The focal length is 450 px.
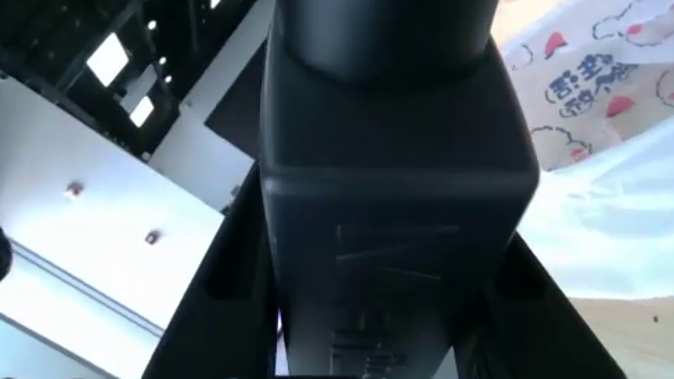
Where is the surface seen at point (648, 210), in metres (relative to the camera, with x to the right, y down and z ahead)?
(0.196, 0.013, 0.291)

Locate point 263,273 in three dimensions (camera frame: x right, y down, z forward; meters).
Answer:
(-0.013, 0.015, 0.083)

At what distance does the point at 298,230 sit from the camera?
0.06 metres

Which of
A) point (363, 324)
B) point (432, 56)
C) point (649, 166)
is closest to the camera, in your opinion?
point (432, 56)

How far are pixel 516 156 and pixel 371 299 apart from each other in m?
0.04

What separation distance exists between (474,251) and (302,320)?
0.04 m

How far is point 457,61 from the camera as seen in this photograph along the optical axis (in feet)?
0.21

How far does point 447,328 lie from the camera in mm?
89

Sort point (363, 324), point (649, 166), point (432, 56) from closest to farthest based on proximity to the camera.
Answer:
point (432, 56), point (363, 324), point (649, 166)

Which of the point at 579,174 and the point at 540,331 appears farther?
the point at 579,174

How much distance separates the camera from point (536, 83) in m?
0.53

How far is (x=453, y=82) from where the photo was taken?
0.07 meters

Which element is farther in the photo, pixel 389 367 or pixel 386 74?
pixel 389 367

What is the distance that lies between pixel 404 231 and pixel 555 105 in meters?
0.54

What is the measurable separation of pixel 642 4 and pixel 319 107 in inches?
20.09

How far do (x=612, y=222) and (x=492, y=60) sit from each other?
0.29 m

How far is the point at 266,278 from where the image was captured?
3.25 inches

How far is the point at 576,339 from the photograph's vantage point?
2.95 inches

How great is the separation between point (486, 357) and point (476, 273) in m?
0.02

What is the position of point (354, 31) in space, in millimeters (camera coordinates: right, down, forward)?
(2, -21, 60)

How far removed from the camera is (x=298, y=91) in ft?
0.21

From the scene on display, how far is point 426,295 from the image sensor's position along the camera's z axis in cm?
7.9
